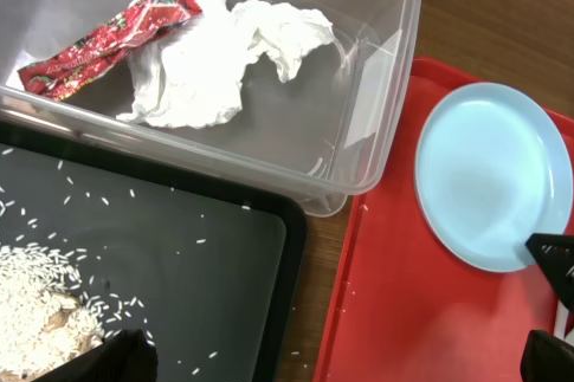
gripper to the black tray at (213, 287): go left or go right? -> left
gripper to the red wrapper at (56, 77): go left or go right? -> left
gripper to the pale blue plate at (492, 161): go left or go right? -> right
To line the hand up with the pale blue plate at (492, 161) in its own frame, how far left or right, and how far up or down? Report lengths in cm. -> 15.7 to the right / 5.2 down
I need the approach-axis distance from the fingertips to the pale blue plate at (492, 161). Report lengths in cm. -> 30.6
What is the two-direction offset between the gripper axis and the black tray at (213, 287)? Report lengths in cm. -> 9.9 to the left / 11.3 down
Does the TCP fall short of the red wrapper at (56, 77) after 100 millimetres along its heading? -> Yes
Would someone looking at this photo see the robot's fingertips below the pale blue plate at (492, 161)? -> Yes
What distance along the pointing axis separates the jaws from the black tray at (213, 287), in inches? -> 6.9
